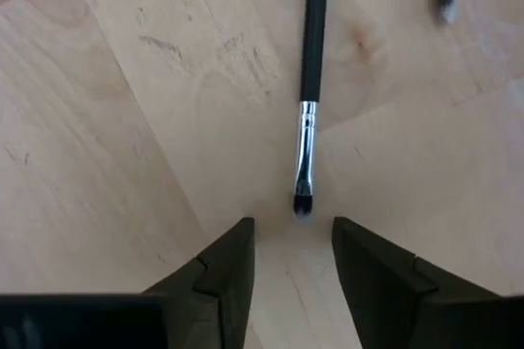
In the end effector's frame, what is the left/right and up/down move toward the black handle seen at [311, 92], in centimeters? right 0.5 / up 4.6
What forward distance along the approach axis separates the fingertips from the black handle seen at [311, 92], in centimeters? 0.7
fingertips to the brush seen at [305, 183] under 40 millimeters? yes
